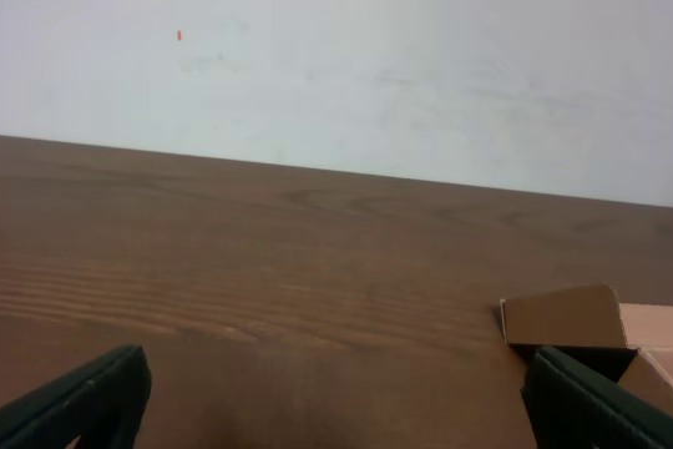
Compute the depth of the box at pixel (580, 321) in camera coordinates. Don't use digits.

twenty-six centimetres

Gripper needs to go left or right to reach the box at pixel (580, 321)?

right

